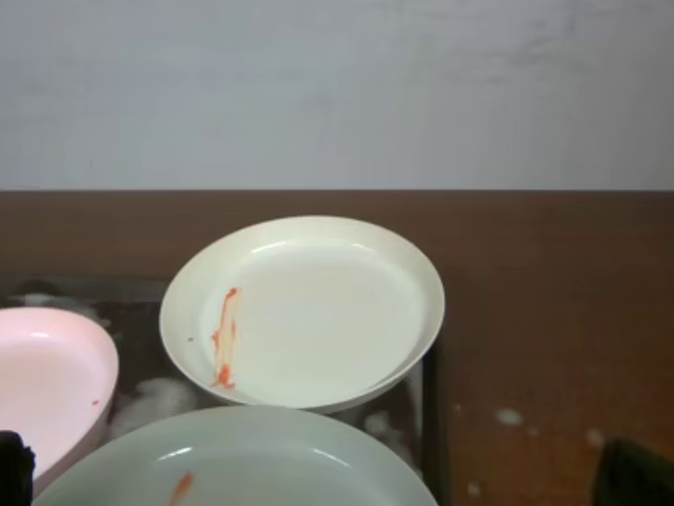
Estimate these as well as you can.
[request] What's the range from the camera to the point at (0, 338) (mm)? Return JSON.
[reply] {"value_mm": 397}
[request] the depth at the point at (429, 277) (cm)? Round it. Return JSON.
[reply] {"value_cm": 41}
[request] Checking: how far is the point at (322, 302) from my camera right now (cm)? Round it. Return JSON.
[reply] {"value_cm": 42}
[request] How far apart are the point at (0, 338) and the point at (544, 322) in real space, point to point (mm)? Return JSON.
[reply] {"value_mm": 380}
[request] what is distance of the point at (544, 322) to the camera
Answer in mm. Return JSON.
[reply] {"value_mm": 416}
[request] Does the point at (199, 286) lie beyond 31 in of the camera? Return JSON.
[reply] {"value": false}
